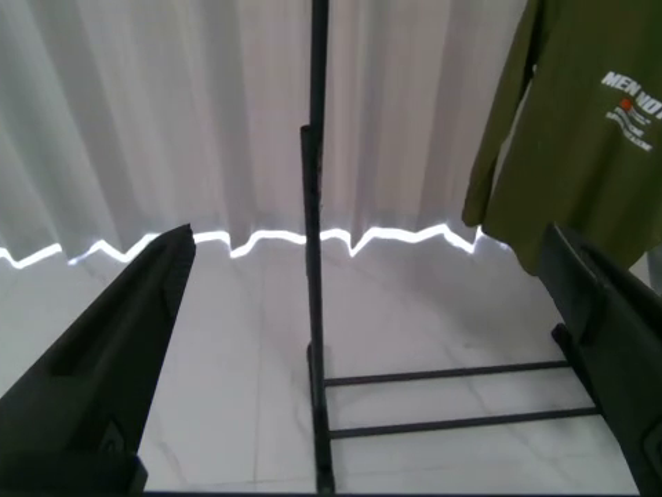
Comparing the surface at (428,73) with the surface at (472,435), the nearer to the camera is the surface at (472,435).
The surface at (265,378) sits 117.3 centimeters from the camera.
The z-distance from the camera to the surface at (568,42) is 70.1 centimeters.
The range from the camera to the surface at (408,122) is 136.6 centimeters.
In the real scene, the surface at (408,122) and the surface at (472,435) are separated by 89.7 centimeters, point to point.
